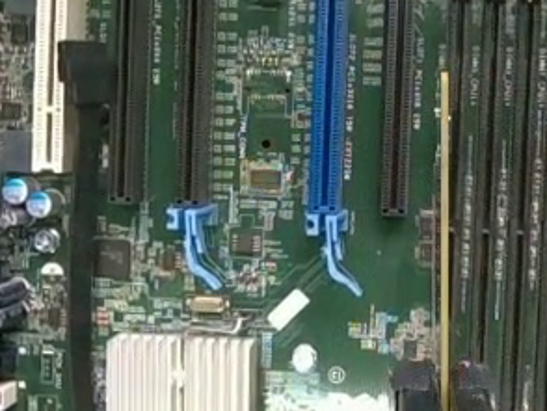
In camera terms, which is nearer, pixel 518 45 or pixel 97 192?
pixel 518 45

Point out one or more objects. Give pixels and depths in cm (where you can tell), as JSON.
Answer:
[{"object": "motherboard", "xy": [250, 173], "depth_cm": 23.2}, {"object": "ram", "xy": [445, 248]}]

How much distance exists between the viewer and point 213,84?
23.1cm

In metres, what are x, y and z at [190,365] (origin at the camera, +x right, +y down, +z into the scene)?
(-0.025, 0.049, 0.233)

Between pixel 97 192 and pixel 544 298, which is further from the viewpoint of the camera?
pixel 97 192

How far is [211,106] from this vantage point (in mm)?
232

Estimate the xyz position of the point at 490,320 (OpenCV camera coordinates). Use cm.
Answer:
(6.6, 3.5, 21.9)

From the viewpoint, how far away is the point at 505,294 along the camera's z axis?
218 mm

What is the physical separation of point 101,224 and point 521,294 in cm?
13.3

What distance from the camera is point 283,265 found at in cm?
23.2

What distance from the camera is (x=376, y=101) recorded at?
0.22 meters

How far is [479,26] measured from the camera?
213 mm

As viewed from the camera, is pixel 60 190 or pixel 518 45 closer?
pixel 518 45

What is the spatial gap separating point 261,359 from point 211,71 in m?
0.09

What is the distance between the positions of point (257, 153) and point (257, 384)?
73 millimetres

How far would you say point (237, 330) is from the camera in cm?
23.4

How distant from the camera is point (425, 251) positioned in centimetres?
22.4
